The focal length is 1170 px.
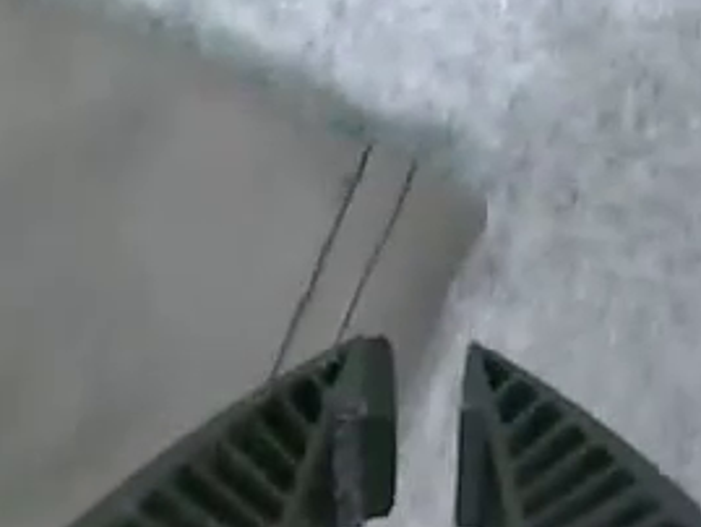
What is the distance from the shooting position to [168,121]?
0.572ft

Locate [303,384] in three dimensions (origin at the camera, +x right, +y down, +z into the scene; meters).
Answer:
(-0.005, 0.013, 0.127)

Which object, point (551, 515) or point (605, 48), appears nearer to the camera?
point (551, 515)

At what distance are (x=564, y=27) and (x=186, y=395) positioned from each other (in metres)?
0.081

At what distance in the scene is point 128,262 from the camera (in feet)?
0.581

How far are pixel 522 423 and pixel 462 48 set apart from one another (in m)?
0.076

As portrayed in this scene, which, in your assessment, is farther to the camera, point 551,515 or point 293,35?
point 293,35

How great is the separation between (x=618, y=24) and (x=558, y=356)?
54 millimetres

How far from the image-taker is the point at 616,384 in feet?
0.632

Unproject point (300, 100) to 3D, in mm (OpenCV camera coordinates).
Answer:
(-7, -24, 176)

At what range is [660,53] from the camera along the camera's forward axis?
183 millimetres

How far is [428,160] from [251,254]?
0.030 meters

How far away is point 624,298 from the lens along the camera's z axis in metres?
0.190

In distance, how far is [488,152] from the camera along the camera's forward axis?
7.17 inches

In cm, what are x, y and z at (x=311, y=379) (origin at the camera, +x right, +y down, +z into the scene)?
(-0.4, 1.2, 12.7)

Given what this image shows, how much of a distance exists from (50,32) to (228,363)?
55mm

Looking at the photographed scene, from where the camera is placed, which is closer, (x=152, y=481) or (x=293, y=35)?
(x=152, y=481)

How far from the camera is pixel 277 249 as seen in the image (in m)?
0.180

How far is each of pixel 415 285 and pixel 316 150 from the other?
2.6 centimetres

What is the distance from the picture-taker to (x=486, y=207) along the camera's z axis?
7.23 inches

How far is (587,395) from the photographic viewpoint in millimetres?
192
